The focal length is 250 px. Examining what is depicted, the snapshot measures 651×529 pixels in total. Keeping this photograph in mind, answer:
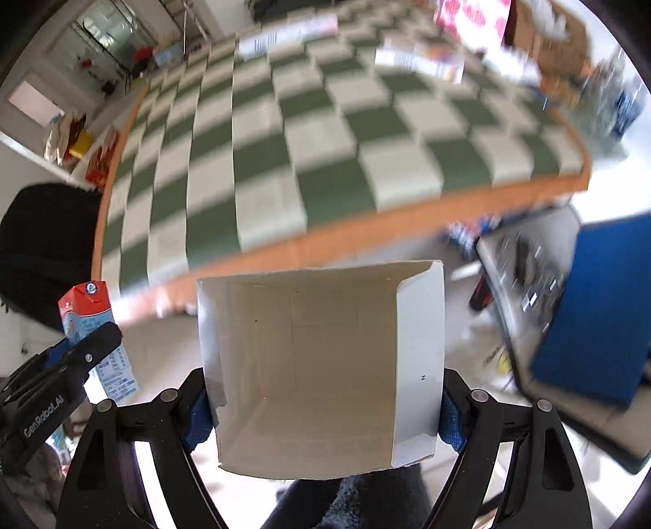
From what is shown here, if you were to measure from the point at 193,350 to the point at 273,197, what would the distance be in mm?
1057

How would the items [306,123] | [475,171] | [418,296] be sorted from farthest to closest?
[306,123]
[475,171]
[418,296]

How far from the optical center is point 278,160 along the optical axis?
0.284 meters

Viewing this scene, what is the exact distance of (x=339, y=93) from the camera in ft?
0.974

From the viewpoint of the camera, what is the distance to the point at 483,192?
0.804ft

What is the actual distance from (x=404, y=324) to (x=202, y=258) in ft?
0.877

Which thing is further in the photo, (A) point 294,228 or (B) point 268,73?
(B) point 268,73

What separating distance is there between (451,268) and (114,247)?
1072 mm

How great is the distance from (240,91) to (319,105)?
173 mm

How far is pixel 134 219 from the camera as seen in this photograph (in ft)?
1.050

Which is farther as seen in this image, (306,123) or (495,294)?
(495,294)

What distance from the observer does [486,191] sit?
245mm

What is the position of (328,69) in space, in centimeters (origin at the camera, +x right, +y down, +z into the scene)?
(1.0, -34.8, 31.6)

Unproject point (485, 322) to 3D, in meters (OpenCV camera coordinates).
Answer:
(0.662, 0.188, 0.859)

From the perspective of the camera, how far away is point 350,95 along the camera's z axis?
0.959 ft

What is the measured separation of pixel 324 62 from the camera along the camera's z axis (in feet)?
1.062

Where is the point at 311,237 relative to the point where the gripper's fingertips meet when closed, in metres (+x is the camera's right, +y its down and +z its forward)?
(-0.013, -0.079, 0.137)

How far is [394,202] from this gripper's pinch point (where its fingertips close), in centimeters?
18.6

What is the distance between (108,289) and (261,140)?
34.2 cm

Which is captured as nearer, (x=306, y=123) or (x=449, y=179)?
(x=449, y=179)

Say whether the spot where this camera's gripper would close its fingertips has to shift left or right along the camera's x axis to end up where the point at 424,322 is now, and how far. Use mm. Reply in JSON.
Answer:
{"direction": "right", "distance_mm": 31}

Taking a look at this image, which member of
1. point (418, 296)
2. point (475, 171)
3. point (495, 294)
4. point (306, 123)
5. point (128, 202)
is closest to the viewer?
point (418, 296)

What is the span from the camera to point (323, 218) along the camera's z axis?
0.261 metres

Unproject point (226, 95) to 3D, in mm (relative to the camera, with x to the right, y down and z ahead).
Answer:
(-178, -333, 347)

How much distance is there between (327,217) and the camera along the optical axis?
260mm

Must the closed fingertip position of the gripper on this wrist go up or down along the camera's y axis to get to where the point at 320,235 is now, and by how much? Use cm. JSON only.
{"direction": "up", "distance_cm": 8.0}

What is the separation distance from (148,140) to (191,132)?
14.4 centimetres
